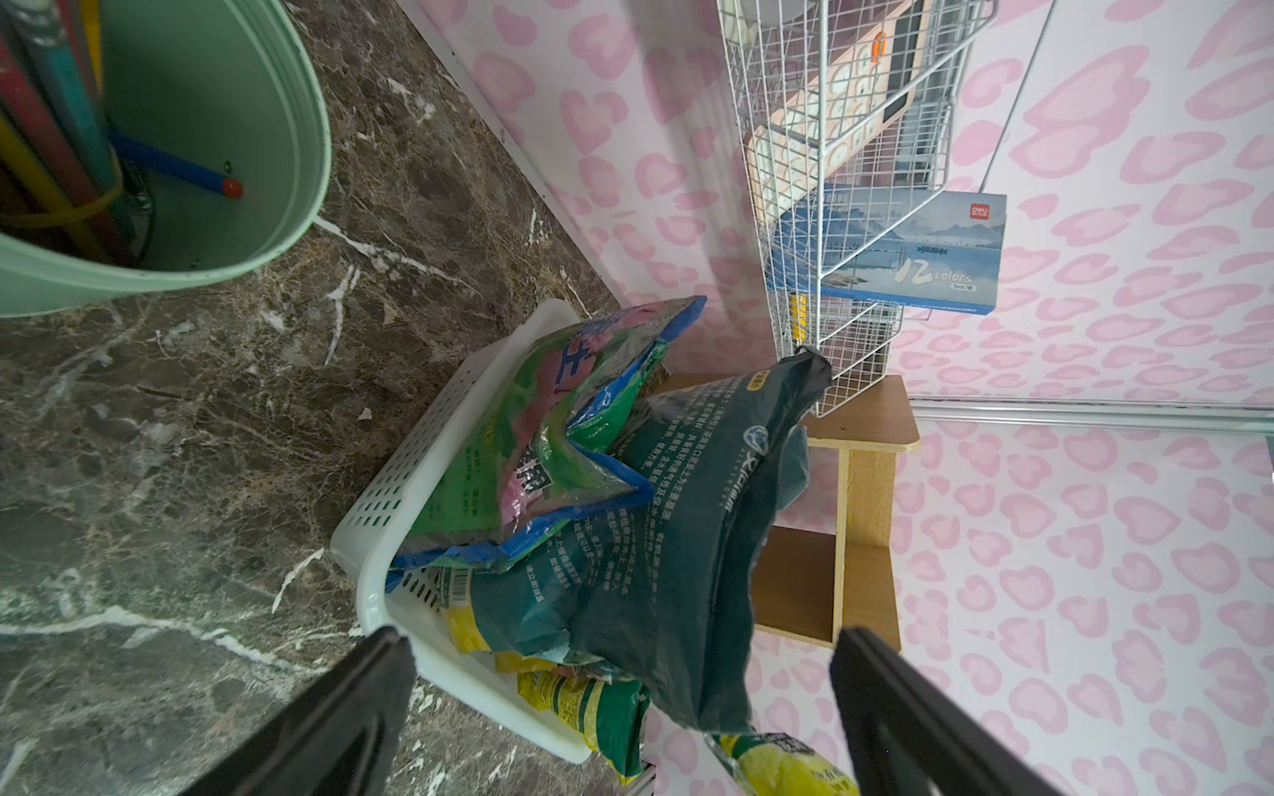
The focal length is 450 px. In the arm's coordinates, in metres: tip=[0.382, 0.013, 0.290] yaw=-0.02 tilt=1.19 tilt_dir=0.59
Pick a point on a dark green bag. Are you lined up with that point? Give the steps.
Dark green bag: pixel (630, 592)
Spot straight below the gripper: (114, 534)
Gap right in the picture ≈ 0.141 m
Gap up in the picture ≈ -0.036 m
Picture right, in the arm's axes = (cos(yaw), sin(yaw)) = (cos(-0.02), sin(-0.02)) = (1.000, -0.020)
Picture up, in the arm's axes = (-sin(yaw), cos(yaw)) = (0.020, 1.000)
Move = gap right · picture right + gap up · picture up = 0.141 · (1.000, -0.020) + (-0.036) · (0.020, 1.000) = (0.140, -0.039) m
Goal = tip + move = (0.382, 0.013) + (0.140, -0.039) = (0.522, -0.026) m
Length of the move = √(0.140² + (-0.039)²) = 0.145 m
Lined up (within 0.02 m)? 0.145 ≥ 0.02, so no
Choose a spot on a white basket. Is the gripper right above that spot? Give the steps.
White basket: pixel (448, 426)
Spot straight below the gripper: (114, 534)
Gap right in the picture ≈ 0.106 m
Gap up in the picture ≈ 0.050 m
Picture right, in the arm's axes = (cos(yaw), sin(yaw)) = (cos(-0.02), sin(-0.02)) = (1.000, -0.020)
Picture up, in the arm's axes = (-sin(yaw), cos(yaw)) = (0.020, 1.000)
Move = gap right · picture right + gap up · picture up = 0.106 · (1.000, -0.020) + 0.050 · (0.020, 1.000) = (0.107, 0.048) m
Goal = tip + move = (0.382, 0.013) + (0.107, 0.048) = (0.489, 0.061) m
Length of the move = √(0.107² + 0.048²) = 0.117 m
Lined up (within 0.02 m)? 0.117 ≥ 0.02, so no
